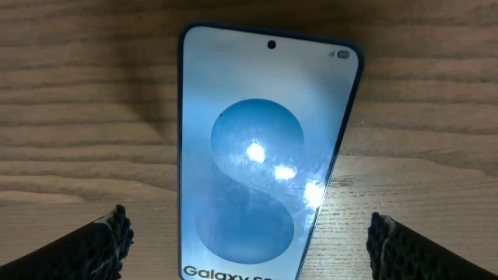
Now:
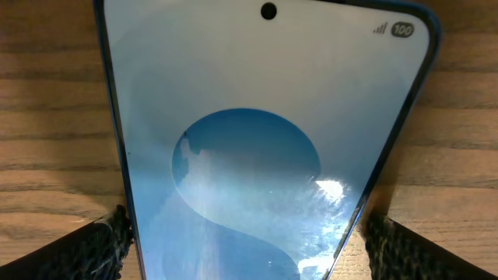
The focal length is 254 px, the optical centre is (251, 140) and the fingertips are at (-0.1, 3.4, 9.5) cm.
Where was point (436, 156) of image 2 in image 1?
[380, 135]
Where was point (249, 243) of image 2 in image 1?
[258, 197]
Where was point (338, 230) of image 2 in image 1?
[318, 185]
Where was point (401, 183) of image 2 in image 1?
[360, 154]
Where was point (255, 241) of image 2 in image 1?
[262, 195]
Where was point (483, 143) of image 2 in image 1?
[409, 125]
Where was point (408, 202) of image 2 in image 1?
[367, 169]
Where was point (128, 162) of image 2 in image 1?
[182, 136]
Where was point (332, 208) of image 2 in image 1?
[313, 168]
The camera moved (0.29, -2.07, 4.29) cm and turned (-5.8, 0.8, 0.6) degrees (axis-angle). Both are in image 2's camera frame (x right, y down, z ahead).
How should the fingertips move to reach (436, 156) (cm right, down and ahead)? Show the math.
Match in image 1: (380, 135)
Lens distortion: small
Without the rotation = (380, 135) rotated by (5.8, -0.8, -0.6) degrees = (376, 108)
Shift in x = 376 - 436 = -60 px
Pixels from centre = 376 - 251 = 125 px
Depth = (focal length * move right - pixels from centre * move ahead) / shift = (254 * 0.29 - 125 * 4.29) / (-60) = (73.66 - 536.25) / (-60) = -462.59 / (-60) = 7.7 cm
Right of the camera = (x - centre x) * depth / focal length = (436 - 251) * 7.7 / 254 = 5.6 cm
Down from the camera = (y - centre y) * depth / focal length = (156 - 140) * 7.7 / 254 = 0.5 cm
From the fingertips = (right, down, depth) - fingertips = (5.6, 0.5, 7.7) - (-0.1, 3.4, 9.5) = (5.7, -2.9, -1.8) cm
Would closing now pinch that exact spot? no
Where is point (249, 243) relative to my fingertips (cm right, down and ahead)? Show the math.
Match in image 1: (258, 197)
Lens distortion: small
Without the rotation = (258, 197) rotated by (5.8, -0.8, -0.6) degrees = (255, 170)
Shift in y = 170 - 243 = -73 px
Pixels from centre = 170 - 140 = 30 px
Depth = (focal length * move down - pixels from centre * move ahead) / shift = (254 * (-2.07) - 30 * 4.29) / (-73) = (-525.78 - 128.7) / (-73) = -654.48 / (-73) = 9.0 cm
Right of the camera = (x - centre x) * depth / focal length = (249 - 251) * 9.0 / 254 = -0.1 cm
Down from the camera = (y - centre y) * depth / focal length = (243 - 140) * 9.0 / 254 = 3.6 cm
From the fingertips = (right, down, depth) - fingertips = (-0.1, 3.6, 9.0) - (-0.1, 3.4, 9.5) = (0.0, 0.2, -0.5) cm
Would closing now pinch that exact spot? yes
